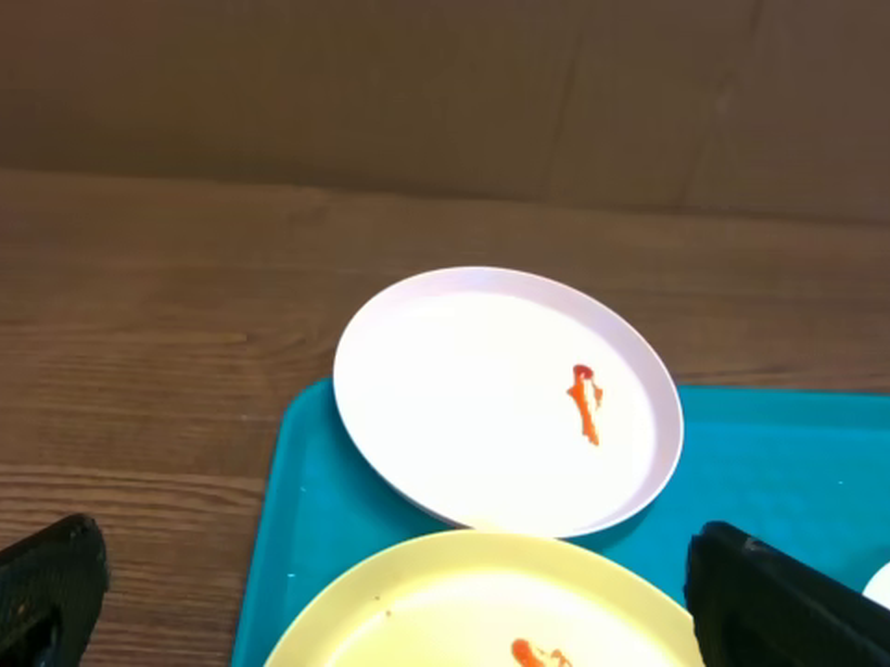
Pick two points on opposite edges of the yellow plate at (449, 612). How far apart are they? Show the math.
Physical size ≈ 13.8 cm
Edge pixels: (316, 598), (668, 598)
Apparent size = 668 - 316 = 352 px
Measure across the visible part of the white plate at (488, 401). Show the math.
Physical size ≈ 18.3 cm
Edge pixels: (334, 380), (680, 420)
Apparent size = √((680 - 334)² + (420 - 380)²) = 348 px
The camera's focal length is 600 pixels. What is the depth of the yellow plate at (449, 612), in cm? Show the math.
Distance = focal length · physical size / apparent size = 600 · 13.8 / 352 = 23.5 cm
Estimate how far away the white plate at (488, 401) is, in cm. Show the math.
Distance = focal length · physical size / apparent size = 600 · 18.3 / 348 = 31.6 cm
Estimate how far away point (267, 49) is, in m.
0.530
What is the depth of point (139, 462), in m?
0.304
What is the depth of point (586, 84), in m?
0.543
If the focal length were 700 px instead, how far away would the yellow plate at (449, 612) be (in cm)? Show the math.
Distance = focal length · physical size / apparent size = 700 · 13.8 / 352 = 27.4 cm
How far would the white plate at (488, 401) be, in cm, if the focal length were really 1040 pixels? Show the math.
Distance = focal length · physical size / apparent size = 1040 · 18.3 / 348 = 54.7 cm
